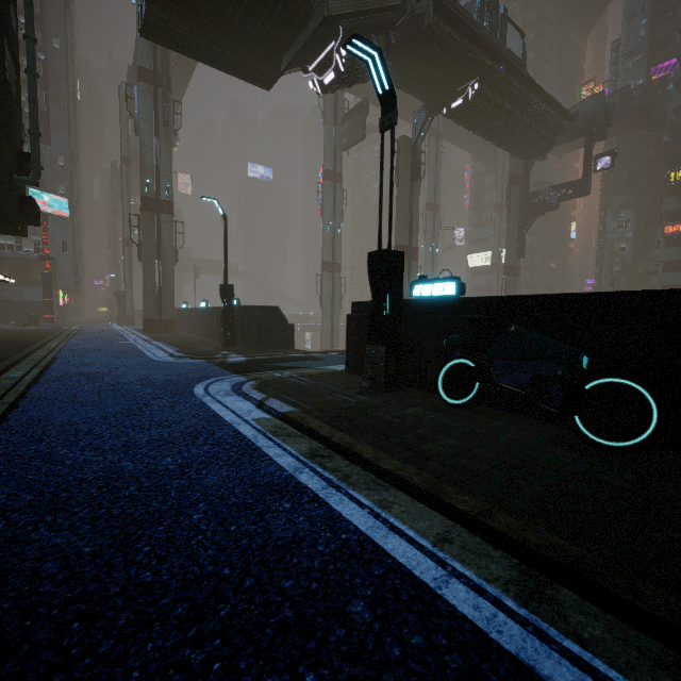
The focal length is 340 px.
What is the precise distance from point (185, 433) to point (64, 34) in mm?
53876

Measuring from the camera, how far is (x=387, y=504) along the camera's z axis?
289 centimetres

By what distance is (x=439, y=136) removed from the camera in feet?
141

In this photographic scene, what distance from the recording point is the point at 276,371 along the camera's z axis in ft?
31.2

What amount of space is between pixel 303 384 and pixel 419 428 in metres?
3.55

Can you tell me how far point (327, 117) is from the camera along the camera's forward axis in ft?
110

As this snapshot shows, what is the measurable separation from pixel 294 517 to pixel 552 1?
84680 mm

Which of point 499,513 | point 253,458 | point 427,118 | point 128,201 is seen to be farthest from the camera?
point 128,201

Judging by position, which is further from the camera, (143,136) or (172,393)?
(143,136)

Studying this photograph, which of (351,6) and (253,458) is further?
(351,6)

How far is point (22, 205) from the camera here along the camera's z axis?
1034 centimetres

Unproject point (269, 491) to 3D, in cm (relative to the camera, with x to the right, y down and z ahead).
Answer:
(-64, 136, 309)

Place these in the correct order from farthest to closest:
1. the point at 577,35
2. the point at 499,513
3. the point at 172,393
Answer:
the point at 577,35, the point at 172,393, the point at 499,513

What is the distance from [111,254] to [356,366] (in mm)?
77540

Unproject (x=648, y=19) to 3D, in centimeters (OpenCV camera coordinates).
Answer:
(3933, -4096, 4347)

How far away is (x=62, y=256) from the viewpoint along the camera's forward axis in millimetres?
37438

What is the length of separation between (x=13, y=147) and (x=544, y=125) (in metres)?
33.1

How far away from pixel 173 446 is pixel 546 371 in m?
5.00

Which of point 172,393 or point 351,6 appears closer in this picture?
point 172,393

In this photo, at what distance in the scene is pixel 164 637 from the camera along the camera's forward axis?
1675mm

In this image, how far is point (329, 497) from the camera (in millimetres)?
2994

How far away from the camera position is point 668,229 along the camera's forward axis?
4138cm

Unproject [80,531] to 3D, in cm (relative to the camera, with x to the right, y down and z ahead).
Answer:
(-189, 139, 247)
